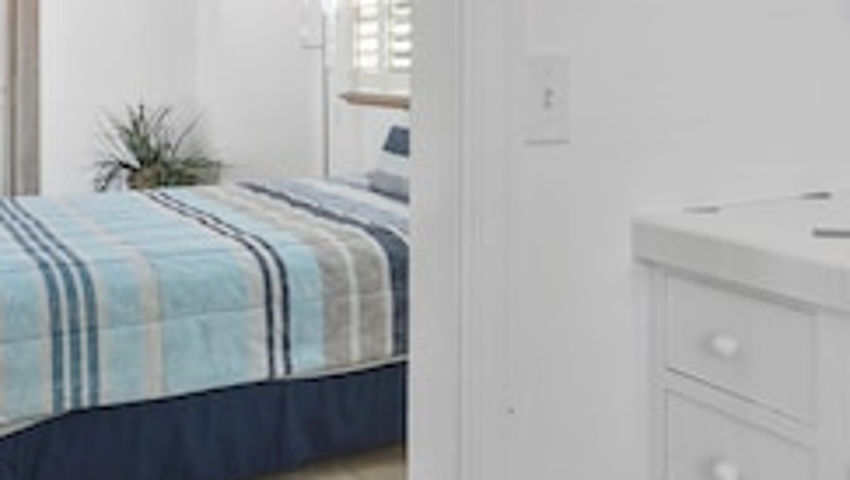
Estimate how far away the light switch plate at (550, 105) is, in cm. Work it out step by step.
Edges: (548, 54), (548, 144)
Actual span ≈ 12.3 cm
Apparent span = 144 - 54 = 90 px
Focal length ≈ 990 px
Distance = focal length · actual span / apparent span = 990 · 12.3 / 90 = 135.3 cm
